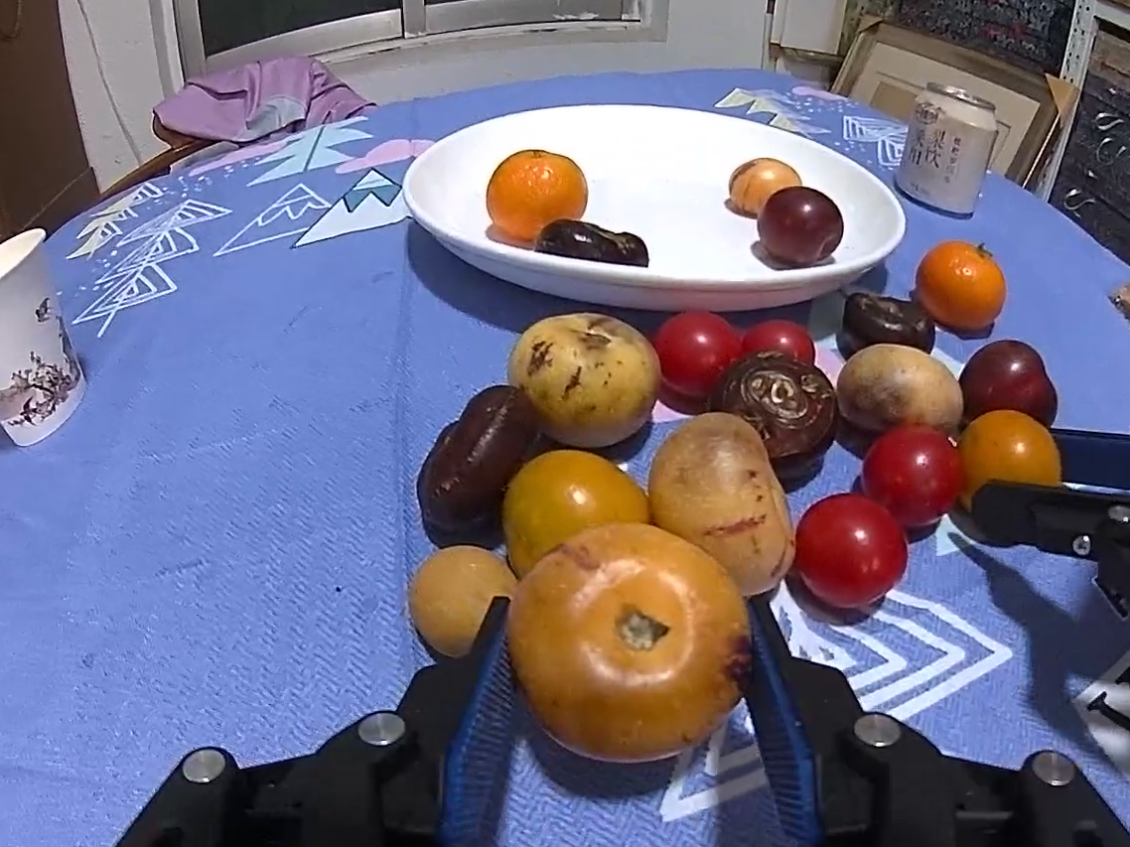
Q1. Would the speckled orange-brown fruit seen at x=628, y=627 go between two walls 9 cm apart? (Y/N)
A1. Y.

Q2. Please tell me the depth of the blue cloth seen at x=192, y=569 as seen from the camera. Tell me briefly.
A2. Looks like 15.0 cm.

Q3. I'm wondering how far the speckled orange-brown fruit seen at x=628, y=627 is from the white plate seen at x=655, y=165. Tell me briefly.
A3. approx 33.8 cm

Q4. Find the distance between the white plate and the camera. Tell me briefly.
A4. Approximately 35.5 cm.

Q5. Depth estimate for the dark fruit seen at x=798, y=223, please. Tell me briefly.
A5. 24.6 cm or so.

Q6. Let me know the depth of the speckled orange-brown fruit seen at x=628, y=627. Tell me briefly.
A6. Approximately 9.6 cm.

